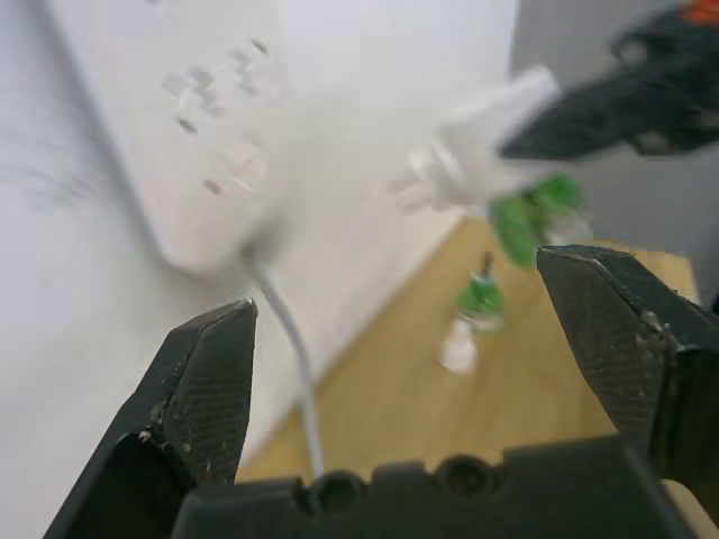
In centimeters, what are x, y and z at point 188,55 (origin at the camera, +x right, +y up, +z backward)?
(-5.7, 7.0, -14.5)

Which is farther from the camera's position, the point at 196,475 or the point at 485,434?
the point at 485,434

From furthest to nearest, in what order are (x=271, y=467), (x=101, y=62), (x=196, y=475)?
(x=271, y=467) > (x=101, y=62) > (x=196, y=475)

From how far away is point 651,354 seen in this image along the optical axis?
6.5 cm

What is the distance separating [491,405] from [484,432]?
0.096ft

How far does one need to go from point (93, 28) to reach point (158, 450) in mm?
113

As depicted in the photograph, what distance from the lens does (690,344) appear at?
61 millimetres

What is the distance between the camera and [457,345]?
372 mm

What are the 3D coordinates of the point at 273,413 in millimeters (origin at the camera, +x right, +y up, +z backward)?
(-61, -103, -313)

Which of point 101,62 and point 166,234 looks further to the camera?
point 166,234

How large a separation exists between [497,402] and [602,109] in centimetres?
25.3

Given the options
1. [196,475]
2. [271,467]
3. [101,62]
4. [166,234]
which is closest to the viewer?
[196,475]

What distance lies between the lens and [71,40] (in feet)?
0.375

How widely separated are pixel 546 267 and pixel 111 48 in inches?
5.11

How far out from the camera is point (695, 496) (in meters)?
0.062

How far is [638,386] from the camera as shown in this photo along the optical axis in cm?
6.8

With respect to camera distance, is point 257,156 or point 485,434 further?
point 485,434

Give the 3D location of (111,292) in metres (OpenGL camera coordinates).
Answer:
(-0.099, -0.009, -0.176)

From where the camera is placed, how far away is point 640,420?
2.69 inches

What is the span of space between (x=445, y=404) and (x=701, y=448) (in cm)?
30.3

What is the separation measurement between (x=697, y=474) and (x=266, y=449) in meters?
0.283

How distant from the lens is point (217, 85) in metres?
0.160

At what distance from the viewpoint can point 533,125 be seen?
17.9cm
